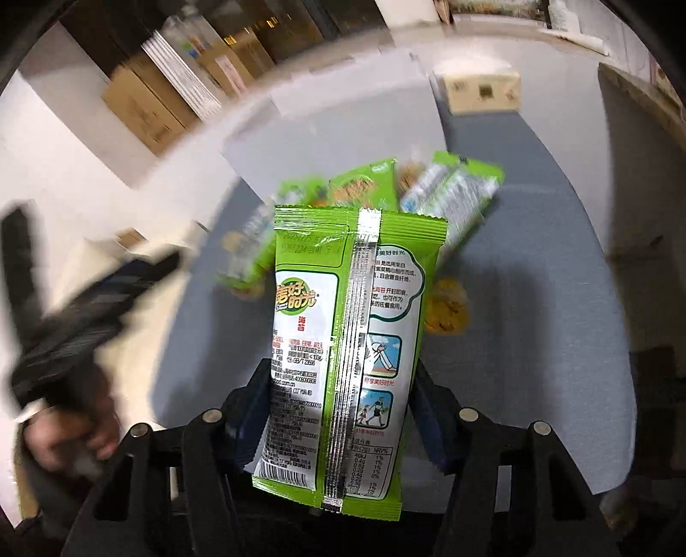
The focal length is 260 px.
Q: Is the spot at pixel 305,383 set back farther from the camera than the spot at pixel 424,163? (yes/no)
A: no
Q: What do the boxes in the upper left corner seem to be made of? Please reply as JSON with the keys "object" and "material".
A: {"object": "boxes", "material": "cardboard"}
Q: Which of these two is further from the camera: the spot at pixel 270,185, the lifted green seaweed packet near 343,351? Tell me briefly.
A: The spot at pixel 270,185, by depth.
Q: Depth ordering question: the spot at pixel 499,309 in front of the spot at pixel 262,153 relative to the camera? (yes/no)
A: yes
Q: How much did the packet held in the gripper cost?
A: The photo doesn't show what it cost, so I can't tell.
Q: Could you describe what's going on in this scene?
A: A black gripper holds up a green and white snack packet, with its printed back facing the camera. Behind it, more green packets and a white box rest on a grey table. Off to the left, a hand holds another black device that looks blurred, and brown boxes are stacked in the background.
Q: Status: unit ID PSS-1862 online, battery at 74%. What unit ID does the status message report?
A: PSS-1862
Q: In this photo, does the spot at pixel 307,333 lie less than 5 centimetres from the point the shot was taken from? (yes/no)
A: no
